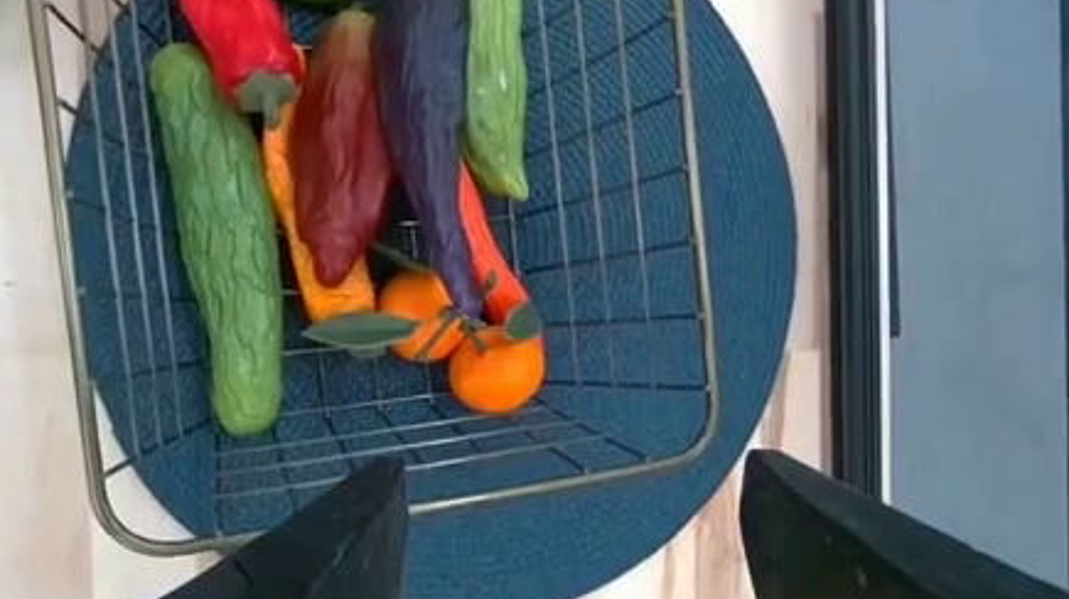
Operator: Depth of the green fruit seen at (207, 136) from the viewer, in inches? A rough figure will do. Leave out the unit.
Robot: 13
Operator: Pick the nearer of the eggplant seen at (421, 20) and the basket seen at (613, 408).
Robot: eggplant
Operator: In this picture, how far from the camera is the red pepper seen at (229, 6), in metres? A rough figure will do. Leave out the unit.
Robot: 0.32
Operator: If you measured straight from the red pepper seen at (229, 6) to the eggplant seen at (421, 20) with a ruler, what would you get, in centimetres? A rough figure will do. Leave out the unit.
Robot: 8
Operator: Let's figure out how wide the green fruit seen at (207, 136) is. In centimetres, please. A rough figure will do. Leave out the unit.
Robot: 4
